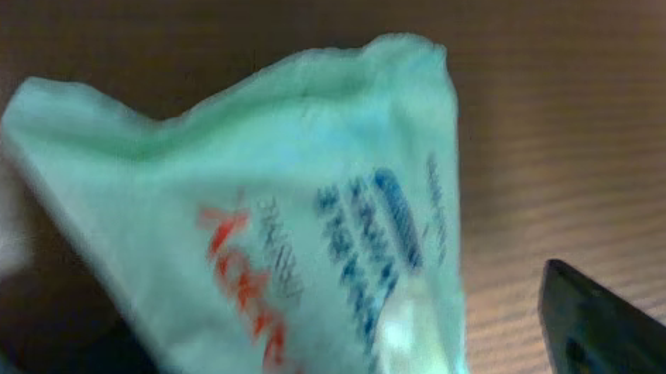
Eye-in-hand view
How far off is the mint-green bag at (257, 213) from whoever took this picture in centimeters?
6.2 cm
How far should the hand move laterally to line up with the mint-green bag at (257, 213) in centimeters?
1.3 cm to the left
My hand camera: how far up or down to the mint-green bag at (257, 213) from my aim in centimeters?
3.6 cm up
